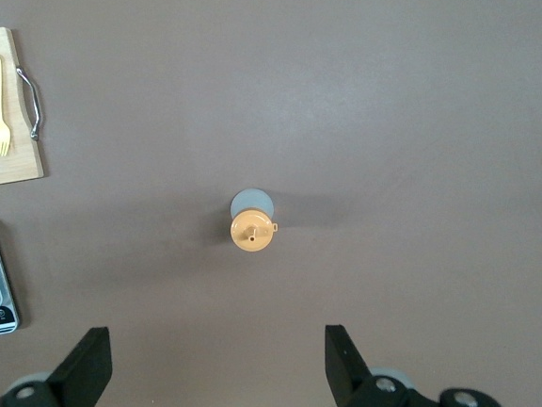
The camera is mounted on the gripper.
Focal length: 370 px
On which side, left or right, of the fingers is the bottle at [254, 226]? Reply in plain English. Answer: It's right for the bottle at [254, 226].
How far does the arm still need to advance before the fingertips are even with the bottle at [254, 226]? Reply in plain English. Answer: That'd be 286 mm.
